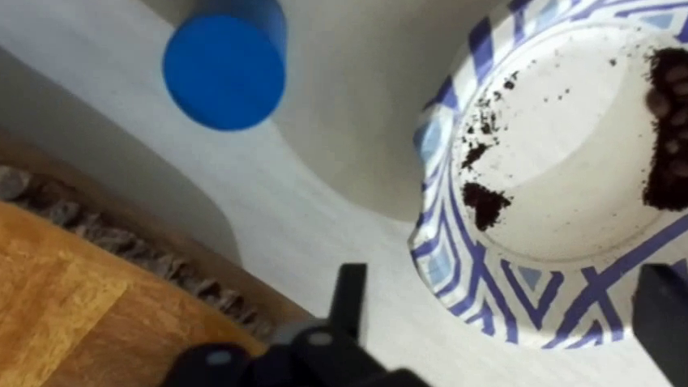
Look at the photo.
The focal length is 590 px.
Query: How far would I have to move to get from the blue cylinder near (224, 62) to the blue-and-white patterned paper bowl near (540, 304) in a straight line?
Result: ~15.7 centimetres
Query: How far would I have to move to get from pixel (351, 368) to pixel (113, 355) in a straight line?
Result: ~17.5 centimetres
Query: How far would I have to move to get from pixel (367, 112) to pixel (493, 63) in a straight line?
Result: ~6.5 centimetres
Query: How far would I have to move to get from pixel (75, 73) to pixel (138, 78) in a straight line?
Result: ~2.0 centimetres
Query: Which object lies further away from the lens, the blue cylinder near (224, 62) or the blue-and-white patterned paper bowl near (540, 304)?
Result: the blue-and-white patterned paper bowl
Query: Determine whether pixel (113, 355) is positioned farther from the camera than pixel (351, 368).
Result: yes
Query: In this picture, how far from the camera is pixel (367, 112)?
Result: ~22.6 centimetres
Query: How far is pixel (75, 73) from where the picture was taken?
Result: ~21.1 centimetres
